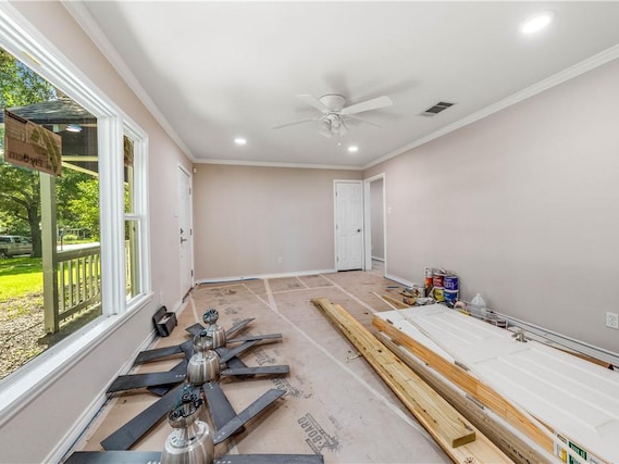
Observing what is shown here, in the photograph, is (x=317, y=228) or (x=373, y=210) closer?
(x=317, y=228)

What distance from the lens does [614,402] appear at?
133 cm

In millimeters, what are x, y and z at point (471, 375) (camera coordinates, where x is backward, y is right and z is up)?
(-1605, 1036, -914)

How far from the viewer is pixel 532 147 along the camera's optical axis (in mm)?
2604

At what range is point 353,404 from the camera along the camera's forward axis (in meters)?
1.68

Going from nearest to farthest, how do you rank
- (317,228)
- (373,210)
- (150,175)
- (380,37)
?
(380,37)
(150,175)
(317,228)
(373,210)

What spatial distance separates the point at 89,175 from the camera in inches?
76.3

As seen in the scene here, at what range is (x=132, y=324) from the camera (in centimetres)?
228

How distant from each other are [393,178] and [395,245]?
130 cm

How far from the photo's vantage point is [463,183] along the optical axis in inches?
135

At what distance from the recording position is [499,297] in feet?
9.83

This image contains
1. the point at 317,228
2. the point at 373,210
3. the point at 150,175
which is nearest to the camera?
the point at 150,175

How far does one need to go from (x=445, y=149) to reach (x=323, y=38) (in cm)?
266

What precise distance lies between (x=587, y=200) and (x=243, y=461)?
324 centimetres

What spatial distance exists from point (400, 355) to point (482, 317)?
4.75 feet

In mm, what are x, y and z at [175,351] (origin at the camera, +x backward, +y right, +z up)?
(-2365, -1198, -1079)

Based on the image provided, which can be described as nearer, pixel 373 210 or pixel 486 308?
pixel 486 308

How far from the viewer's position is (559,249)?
2409mm

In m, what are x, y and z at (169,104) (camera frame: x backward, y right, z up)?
(-2.93, -1.56, 1.42)

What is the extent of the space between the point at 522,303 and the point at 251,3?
144 inches

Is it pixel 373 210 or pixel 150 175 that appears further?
pixel 373 210

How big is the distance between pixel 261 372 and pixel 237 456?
0.72 m

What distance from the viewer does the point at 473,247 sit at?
10.9 feet
